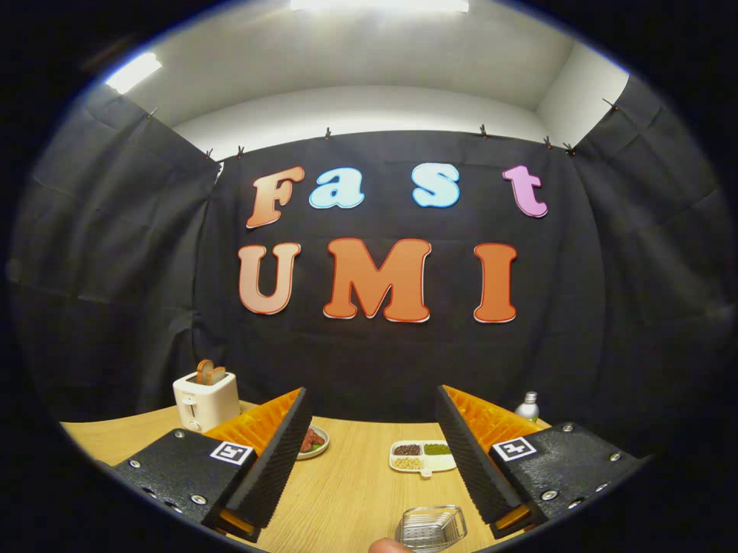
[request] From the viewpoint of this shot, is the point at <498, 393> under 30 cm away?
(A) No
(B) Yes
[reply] A
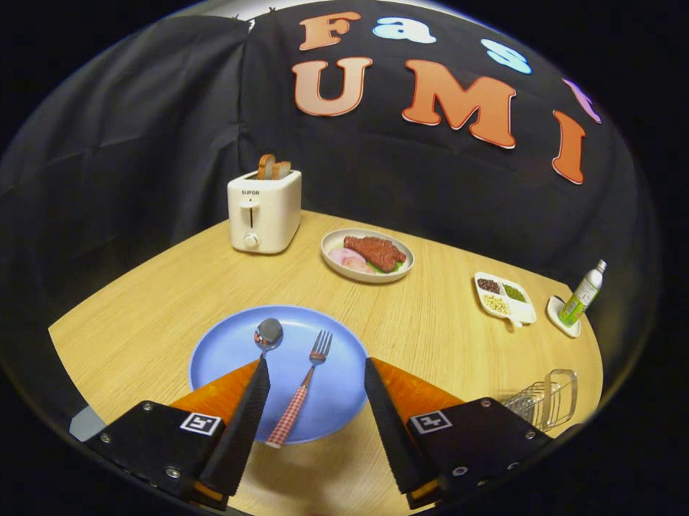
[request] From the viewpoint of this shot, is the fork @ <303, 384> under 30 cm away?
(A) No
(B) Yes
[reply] B
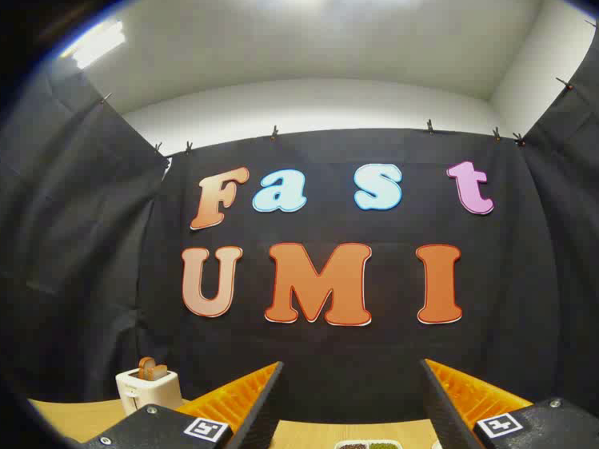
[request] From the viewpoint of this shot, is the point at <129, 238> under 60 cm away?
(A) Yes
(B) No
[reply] B
